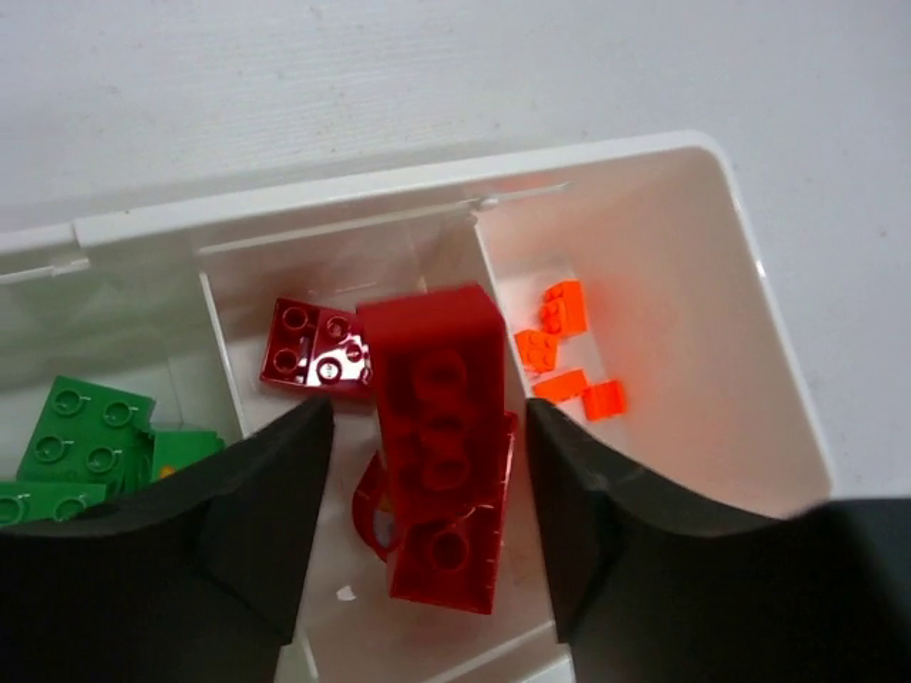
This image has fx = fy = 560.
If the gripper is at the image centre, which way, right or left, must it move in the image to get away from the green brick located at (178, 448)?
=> Right
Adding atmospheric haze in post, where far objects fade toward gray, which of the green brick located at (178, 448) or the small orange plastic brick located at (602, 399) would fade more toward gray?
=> The small orange plastic brick
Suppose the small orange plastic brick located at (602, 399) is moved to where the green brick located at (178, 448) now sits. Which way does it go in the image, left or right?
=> Left
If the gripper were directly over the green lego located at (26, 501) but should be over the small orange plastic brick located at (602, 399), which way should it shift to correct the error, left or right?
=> Right
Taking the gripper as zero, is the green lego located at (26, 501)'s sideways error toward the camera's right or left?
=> Left
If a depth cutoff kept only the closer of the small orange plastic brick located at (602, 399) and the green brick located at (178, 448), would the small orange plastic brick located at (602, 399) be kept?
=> No
